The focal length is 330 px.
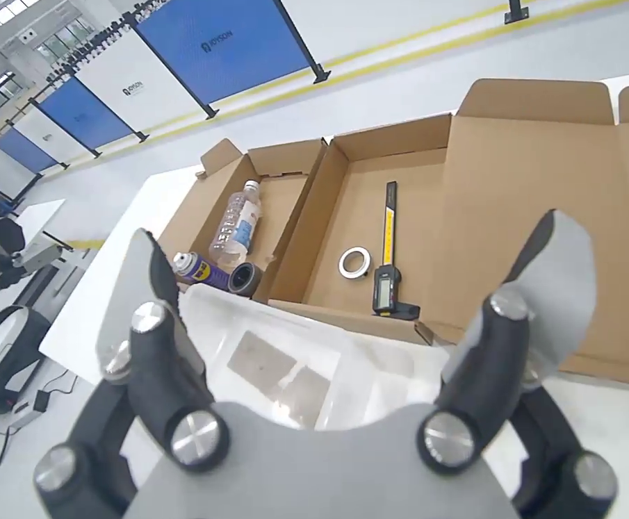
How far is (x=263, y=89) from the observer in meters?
3.037

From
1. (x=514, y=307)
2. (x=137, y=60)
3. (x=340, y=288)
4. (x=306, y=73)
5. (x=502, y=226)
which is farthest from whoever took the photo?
(x=137, y=60)

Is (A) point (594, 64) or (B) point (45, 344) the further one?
(A) point (594, 64)

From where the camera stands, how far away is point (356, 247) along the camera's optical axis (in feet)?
1.659

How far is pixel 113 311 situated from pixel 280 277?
39.4cm

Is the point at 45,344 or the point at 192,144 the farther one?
the point at 192,144

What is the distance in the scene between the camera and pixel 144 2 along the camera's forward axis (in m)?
2.618

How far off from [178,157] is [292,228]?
10.364 ft

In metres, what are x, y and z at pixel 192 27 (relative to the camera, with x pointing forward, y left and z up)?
(2.640, 1.069, 2.000)

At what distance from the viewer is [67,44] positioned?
446.2cm

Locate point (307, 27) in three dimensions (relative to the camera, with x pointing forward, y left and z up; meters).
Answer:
(2.340, 0.056, 1.783)

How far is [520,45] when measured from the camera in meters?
1.618

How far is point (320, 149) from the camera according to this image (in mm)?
598

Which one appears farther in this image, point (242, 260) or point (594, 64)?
point (594, 64)

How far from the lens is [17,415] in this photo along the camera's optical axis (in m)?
2.065

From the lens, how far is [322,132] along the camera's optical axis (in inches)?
86.58

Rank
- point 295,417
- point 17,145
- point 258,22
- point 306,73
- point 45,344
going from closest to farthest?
1. point 295,417
2. point 45,344
3. point 258,22
4. point 306,73
5. point 17,145

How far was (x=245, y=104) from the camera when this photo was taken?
3121 mm

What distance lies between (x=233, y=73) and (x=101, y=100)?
2151 mm

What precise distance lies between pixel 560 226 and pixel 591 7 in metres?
2.392

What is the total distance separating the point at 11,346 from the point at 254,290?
2.494m

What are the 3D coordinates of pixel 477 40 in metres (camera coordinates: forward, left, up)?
(1.820, -1.009, 1.338)

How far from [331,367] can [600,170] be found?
405mm
